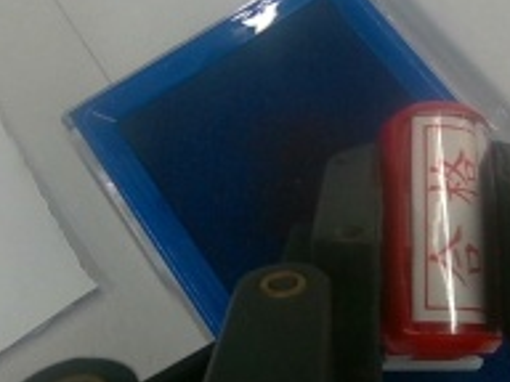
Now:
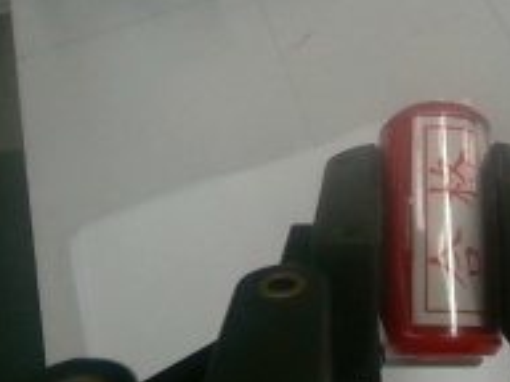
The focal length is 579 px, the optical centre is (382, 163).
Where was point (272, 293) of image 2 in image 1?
on the gripper
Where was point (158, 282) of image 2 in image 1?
out of view
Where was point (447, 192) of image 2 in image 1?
moved
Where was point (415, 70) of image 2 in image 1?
out of view
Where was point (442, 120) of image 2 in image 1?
moved
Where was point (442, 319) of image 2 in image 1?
moved
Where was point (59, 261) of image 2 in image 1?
out of view
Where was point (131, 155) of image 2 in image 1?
out of view
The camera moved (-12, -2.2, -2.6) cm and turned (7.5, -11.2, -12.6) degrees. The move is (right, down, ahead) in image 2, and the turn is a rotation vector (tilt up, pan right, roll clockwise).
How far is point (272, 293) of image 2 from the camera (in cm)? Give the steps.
Match in image 1: it moves with the camera, so can't triangulate
Depth ≈ 7.0 cm
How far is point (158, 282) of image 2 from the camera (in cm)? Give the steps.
Match in image 1: out of view, so can't triangulate
Depth ≈ 19.7 cm
